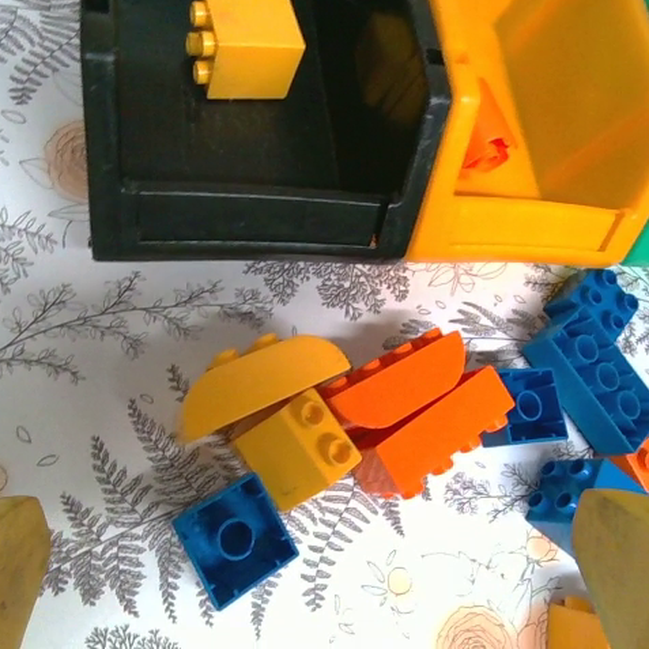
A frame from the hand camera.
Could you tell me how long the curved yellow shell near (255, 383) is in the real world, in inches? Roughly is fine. 2 in or so.
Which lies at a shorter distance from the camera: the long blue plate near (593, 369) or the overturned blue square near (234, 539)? The overturned blue square is nearer.
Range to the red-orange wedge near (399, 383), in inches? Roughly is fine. Looks like 8 in.
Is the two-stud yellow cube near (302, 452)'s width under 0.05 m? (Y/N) Y
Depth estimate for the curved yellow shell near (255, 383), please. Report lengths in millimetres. Depth: 180 mm.
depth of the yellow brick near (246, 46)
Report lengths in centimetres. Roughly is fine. It's 22 cm away.
